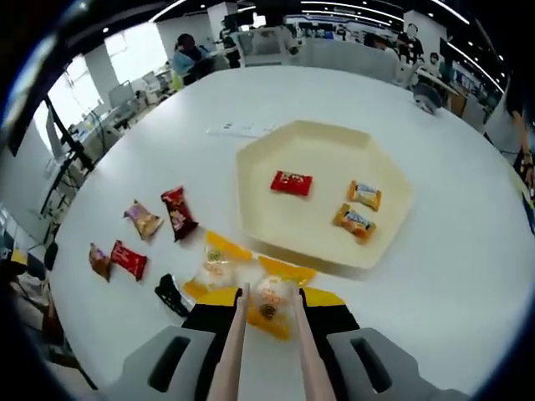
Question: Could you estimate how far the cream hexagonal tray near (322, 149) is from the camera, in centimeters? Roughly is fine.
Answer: It's 24 centimeters away.

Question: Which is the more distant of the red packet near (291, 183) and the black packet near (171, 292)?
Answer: The red packet.

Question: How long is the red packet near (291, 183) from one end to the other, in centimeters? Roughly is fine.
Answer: I'd put the red packet near (291, 183) at 4 centimeters.

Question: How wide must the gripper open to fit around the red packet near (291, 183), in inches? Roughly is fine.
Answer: It measures about 1 inch.

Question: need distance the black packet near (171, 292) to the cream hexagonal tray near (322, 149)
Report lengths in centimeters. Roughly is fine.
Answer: roughly 26 centimeters

